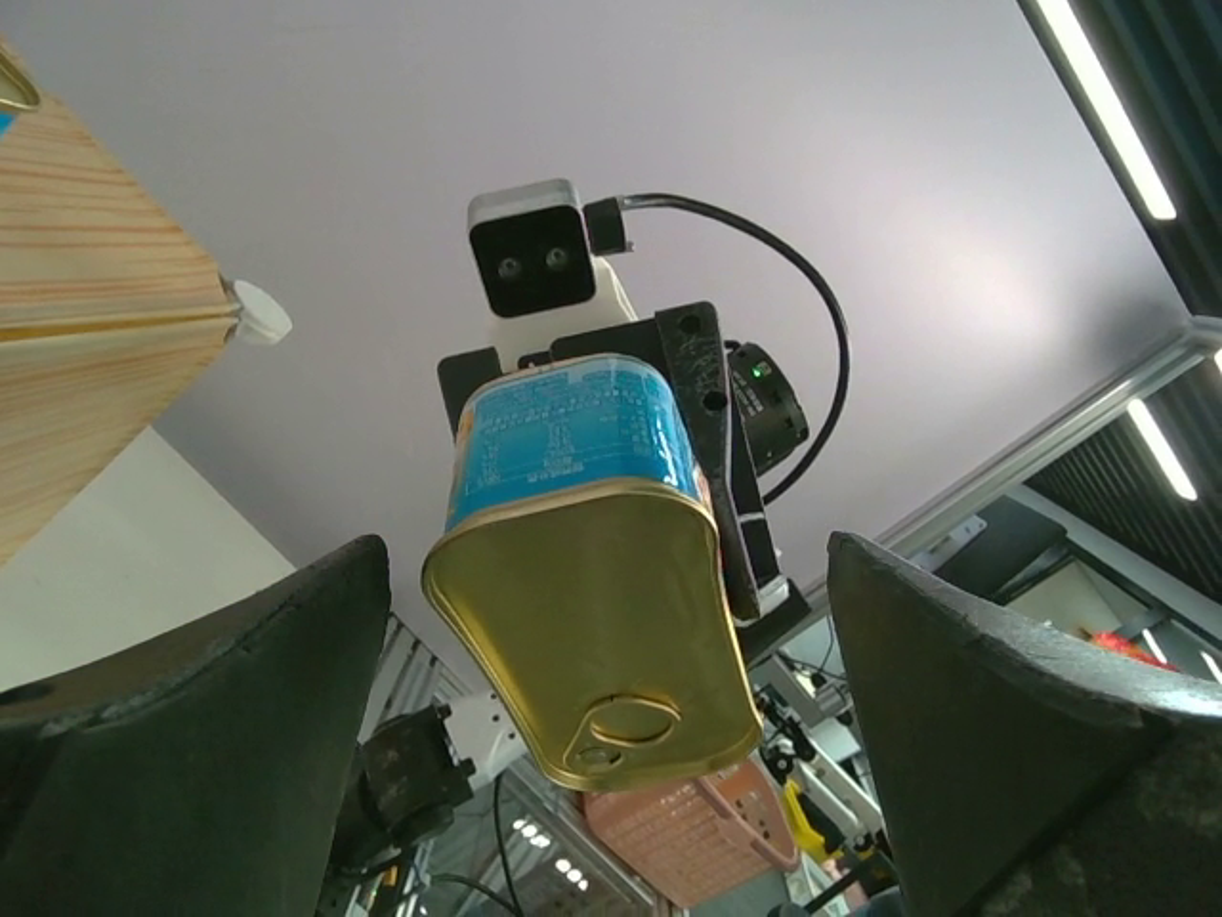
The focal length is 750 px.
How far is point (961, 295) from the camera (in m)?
0.795
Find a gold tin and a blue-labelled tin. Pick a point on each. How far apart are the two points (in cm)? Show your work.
Gold tin: at (583, 593), depth ≈ 14.0 cm
Blue-labelled tin: at (592, 419), depth ≈ 14.5 cm
Gap across the image ≈ 3.3 cm
Depth gap = 14.5 − 14.0 = 0.5 cm
Distance = √(gap across the image² + depth gap²) = √(3.3² + 0.5²) = 3.3 cm
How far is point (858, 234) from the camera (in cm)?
77.5
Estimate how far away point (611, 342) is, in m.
0.269
